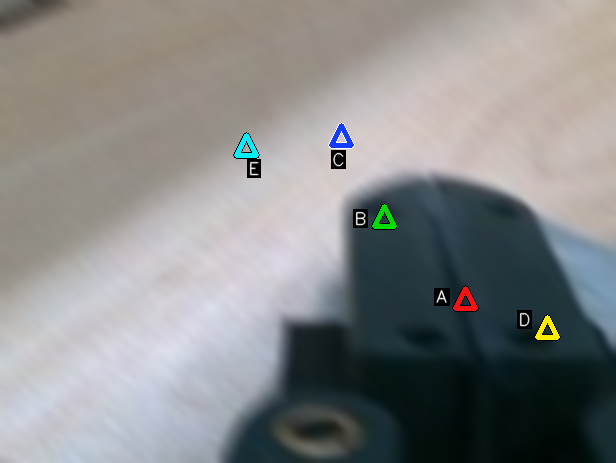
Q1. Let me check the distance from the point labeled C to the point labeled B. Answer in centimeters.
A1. 5.0 centimeters.

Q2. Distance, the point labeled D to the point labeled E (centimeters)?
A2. 7.9 centimeters.

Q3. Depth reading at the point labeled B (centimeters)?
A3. 11.0 centimeters.

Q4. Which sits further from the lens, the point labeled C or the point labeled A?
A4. The point labeled C.

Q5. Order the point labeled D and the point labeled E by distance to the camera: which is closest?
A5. The point labeled D.

